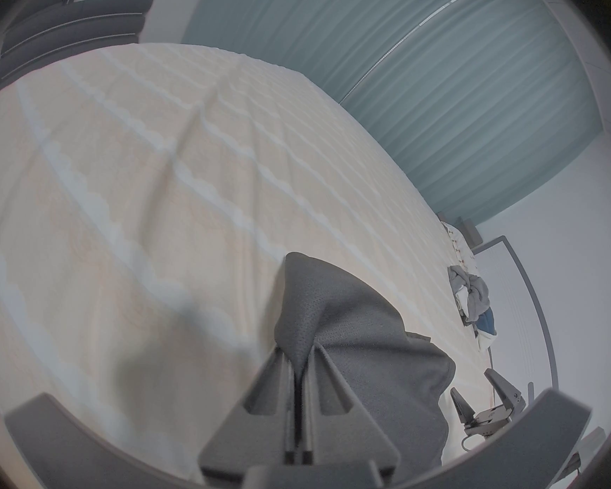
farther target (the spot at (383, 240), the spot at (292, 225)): spot at (383, 240)
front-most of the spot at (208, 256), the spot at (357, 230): spot at (208, 256)
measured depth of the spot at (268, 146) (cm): 22
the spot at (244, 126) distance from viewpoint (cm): 21
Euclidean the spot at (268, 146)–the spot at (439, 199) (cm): 181
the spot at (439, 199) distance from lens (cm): 145
